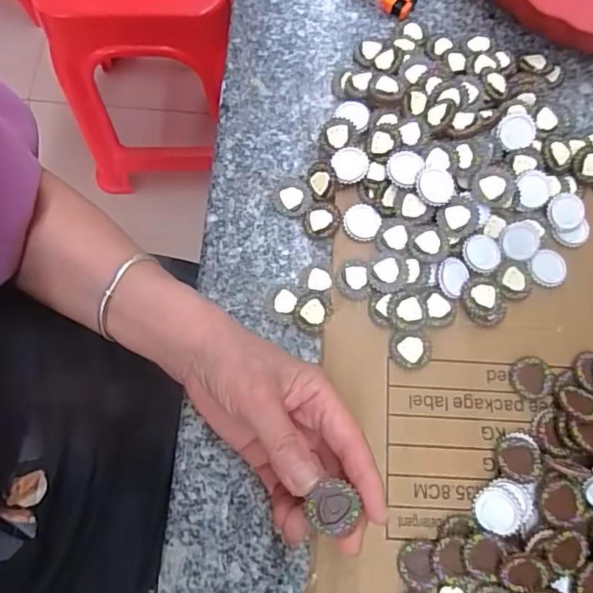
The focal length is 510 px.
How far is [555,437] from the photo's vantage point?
0.33m

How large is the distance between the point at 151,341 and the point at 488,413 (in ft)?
0.74

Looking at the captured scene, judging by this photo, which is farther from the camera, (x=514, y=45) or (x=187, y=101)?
(x=187, y=101)

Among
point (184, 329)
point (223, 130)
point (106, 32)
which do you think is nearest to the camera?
point (184, 329)

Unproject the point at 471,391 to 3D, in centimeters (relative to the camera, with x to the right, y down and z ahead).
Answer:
(11.8, 6.3, 34.8)

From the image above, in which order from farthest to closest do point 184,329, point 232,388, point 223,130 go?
point 223,130 > point 184,329 > point 232,388

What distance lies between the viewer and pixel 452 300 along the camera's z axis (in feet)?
1.16

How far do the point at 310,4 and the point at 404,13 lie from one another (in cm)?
7.9

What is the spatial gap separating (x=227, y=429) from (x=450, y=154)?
0.784 feet

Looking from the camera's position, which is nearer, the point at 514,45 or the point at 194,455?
the point at 194,455

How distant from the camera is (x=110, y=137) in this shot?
98.8 centimetres

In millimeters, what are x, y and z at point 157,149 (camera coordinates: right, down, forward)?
(-279, -298, 1022)

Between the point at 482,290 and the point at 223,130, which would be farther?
the point at 223,130

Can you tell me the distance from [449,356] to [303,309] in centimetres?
10.5

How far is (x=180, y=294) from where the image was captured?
0.33 m

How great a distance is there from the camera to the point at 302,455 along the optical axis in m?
0.27

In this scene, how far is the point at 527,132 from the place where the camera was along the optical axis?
1.204 feet

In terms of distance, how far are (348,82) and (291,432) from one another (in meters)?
0.27

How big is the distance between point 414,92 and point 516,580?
32.7cm

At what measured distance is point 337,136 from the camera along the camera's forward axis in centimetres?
37.5

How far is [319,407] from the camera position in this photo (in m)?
0.29

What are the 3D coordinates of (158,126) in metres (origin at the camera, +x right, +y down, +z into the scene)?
(-0.334, -0.415, 1.233)

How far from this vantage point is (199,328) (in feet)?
1.02
